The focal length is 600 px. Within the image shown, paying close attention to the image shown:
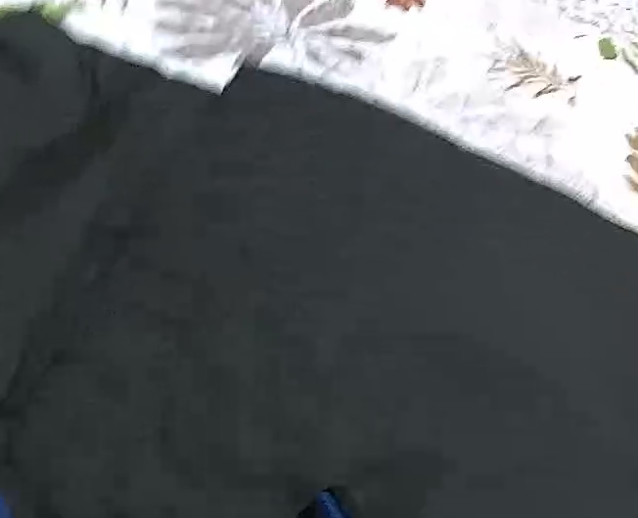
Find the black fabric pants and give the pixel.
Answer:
(161, 303)

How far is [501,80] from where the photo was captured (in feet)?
1.304

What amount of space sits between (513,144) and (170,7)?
24.7cm

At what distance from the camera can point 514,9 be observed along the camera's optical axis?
0.500m

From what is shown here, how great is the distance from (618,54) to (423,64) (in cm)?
24.3

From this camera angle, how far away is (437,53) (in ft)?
1.349

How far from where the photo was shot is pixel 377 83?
0.366m

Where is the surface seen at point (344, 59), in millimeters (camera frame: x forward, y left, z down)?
(381, -22, -130)

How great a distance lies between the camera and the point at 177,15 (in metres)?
0.389

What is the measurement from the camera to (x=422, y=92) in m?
0.367

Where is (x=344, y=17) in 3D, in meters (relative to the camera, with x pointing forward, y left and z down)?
(0.426, -0.028, -0.180)

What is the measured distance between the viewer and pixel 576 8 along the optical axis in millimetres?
545

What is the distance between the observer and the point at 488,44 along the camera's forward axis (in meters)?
0.438
